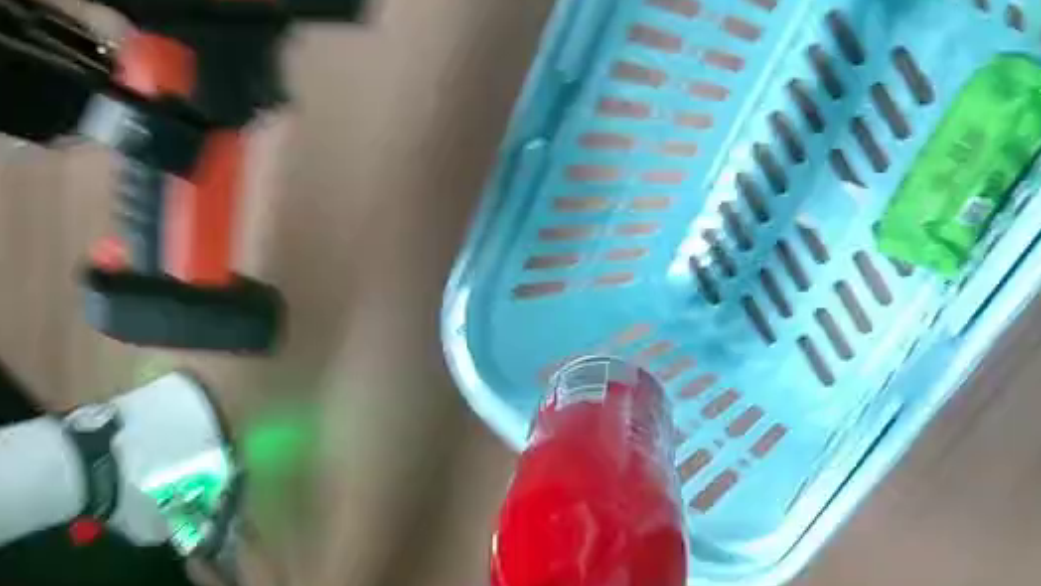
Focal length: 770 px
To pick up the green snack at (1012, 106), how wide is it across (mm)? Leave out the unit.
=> 48
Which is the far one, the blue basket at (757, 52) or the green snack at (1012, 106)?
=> blue basket
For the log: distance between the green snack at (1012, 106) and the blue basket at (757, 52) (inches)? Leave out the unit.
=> 6.0
